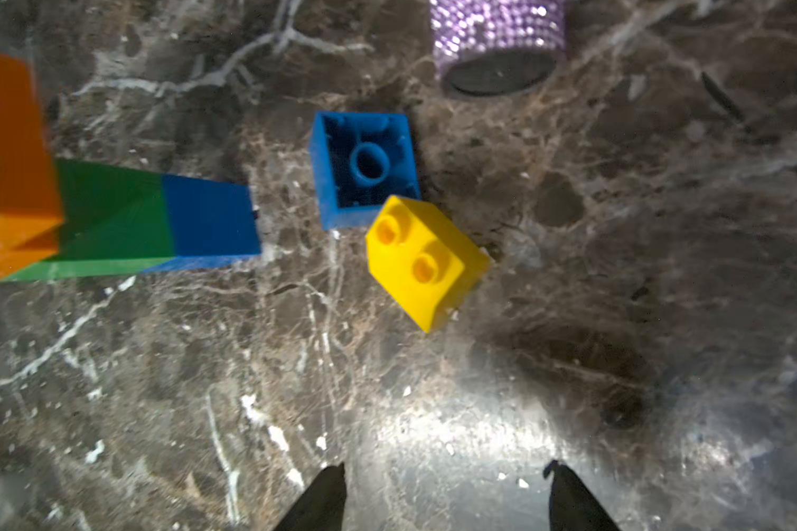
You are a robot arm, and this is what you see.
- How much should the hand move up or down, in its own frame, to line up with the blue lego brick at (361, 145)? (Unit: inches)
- 2.8 inches up
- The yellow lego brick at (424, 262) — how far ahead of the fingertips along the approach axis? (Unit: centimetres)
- About 3.6 centimetres
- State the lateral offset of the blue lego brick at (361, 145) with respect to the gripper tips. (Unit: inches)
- 1.2 inches to the left
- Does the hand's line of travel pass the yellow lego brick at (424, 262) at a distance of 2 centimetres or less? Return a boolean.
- False
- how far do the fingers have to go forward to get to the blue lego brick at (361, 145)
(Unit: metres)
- About 0.069 metres
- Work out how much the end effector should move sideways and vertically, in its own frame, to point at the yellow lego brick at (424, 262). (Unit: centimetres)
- 0.6 centimetres to the left / 4.4 centimetres up
